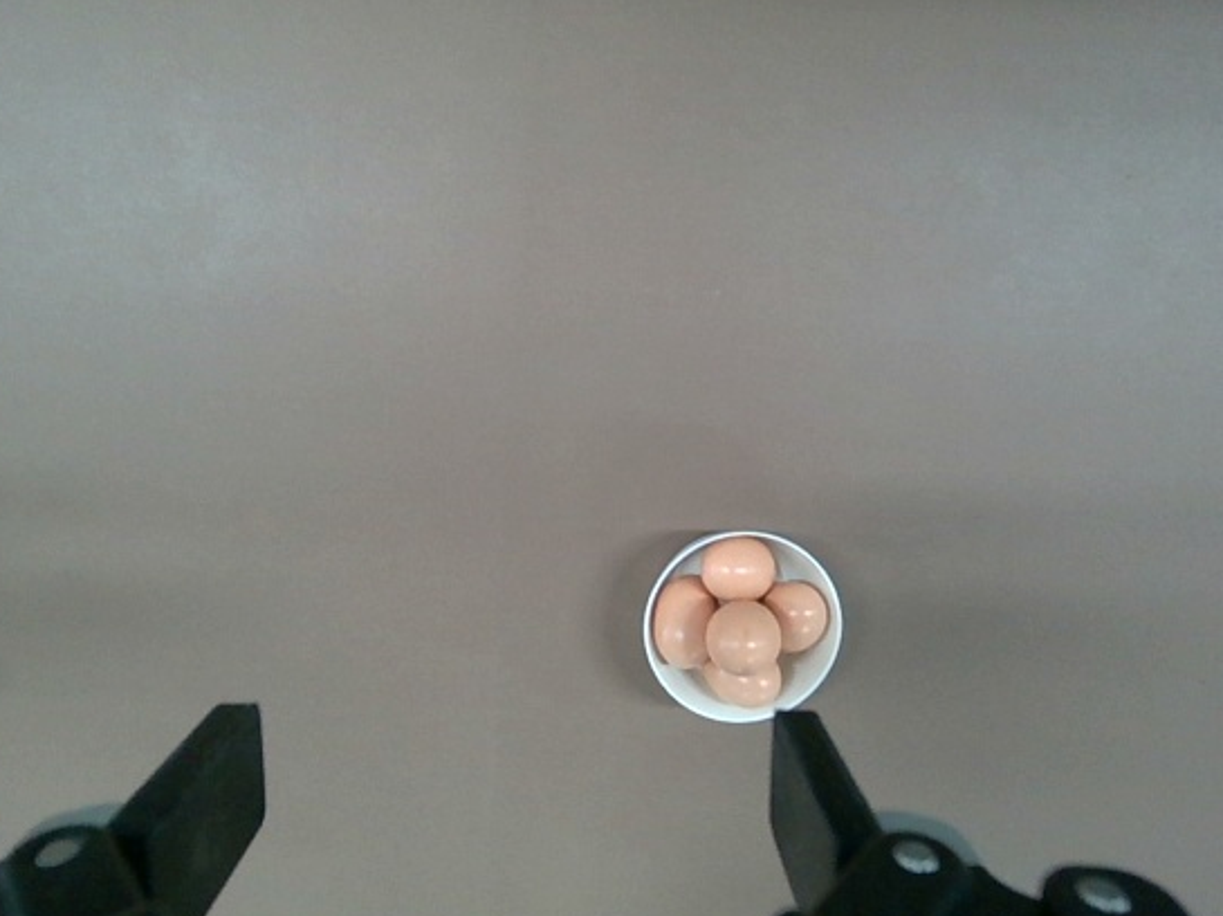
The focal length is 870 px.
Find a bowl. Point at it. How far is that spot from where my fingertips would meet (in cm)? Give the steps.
Where the fingertips would meet: at (525, 728), depth ≈ 16.4 cm
Bowl: at (804, 667), depth ≈ 52.8 cm
Ahead = object depth − fingertip depth = 52.8 − 16.4 = 36.4 cm
Right of the fingertips ≈ 14.6 cm
Down from the fingertips ≈ 9.6 cm
Distance = √(ahead² + right² + down²) = √(36.4² + 14.6² + 9.6²) = 40.4 cm
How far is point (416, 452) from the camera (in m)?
0.546
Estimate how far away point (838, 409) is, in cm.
54.8
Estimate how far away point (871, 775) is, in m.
0.578
